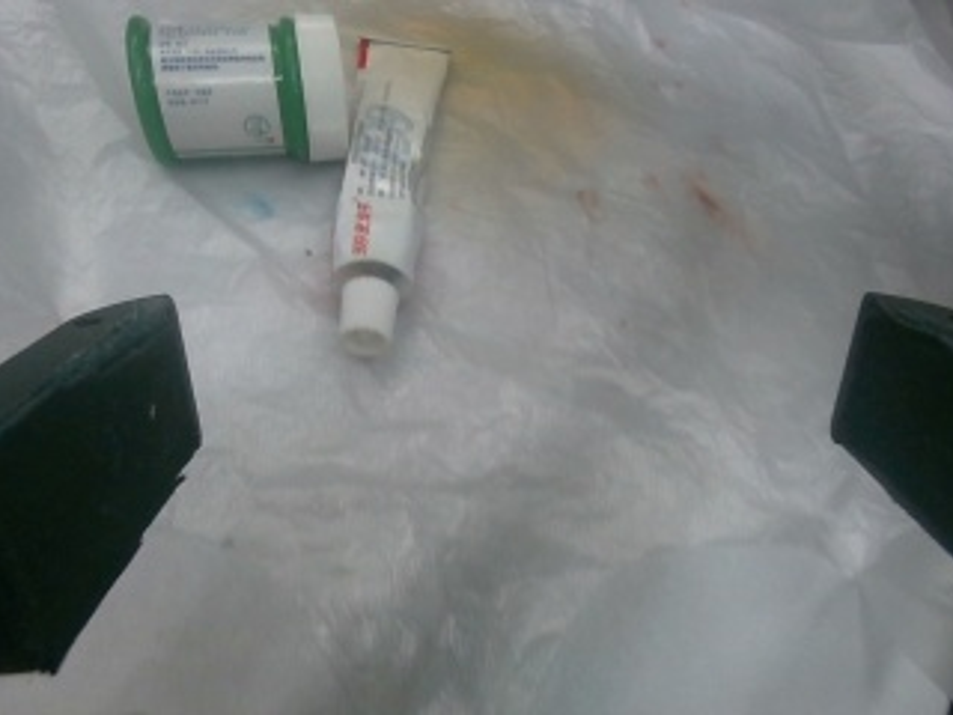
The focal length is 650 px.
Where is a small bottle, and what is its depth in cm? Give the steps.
Position in the image: (239, 84)
Endpoints: (132, 89), (346, 89)
Apparent size = 346 - 132 = 214 px
True size: about 5.7 cm
Depth = focal length * true size / apparent size = 650 * 5.7 / 214 = 17.3 cm
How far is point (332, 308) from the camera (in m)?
0.18
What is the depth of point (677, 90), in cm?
25.8
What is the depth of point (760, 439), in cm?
18.6
